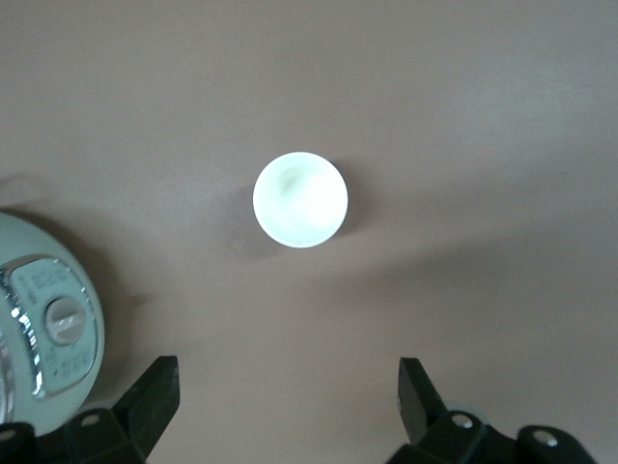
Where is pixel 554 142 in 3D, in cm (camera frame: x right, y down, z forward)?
(24.3, -9.4, 37.2)

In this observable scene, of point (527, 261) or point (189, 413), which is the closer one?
point (527, 261)

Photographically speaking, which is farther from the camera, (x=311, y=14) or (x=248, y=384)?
(x=248, y=384)

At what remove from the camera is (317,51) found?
1.215ft

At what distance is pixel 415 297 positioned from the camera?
0.391 metres

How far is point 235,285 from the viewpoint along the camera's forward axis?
396 mm

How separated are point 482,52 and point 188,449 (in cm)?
52.3

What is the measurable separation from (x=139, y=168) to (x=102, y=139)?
0.048 meters

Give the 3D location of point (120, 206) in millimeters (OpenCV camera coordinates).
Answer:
(-202, -31, 392)

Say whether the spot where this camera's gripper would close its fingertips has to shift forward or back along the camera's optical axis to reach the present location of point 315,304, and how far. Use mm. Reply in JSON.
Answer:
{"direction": "forward", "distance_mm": 231}

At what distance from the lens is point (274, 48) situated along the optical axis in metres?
0.371

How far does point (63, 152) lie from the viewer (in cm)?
38.8

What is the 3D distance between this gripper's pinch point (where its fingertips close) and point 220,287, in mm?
248

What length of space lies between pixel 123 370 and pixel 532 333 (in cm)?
44.3

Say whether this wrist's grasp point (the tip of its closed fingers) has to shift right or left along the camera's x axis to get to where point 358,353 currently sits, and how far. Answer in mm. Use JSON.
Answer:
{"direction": "right", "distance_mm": 60}

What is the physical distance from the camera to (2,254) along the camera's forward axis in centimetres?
30.7

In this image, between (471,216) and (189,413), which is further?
(189,413)

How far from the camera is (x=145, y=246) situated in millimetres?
395

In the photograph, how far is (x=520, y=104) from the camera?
0.369 meters

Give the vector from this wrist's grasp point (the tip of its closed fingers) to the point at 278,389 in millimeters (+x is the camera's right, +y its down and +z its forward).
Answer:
(-26, 104, 242)

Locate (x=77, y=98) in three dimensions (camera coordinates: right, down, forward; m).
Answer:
(-0.241, -0.142, 0.382)

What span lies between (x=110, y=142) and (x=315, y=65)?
0.737 ft

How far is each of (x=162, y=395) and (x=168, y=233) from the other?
282 mm

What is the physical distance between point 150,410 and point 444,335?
33.6 centimetres

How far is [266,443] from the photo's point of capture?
41.3cm
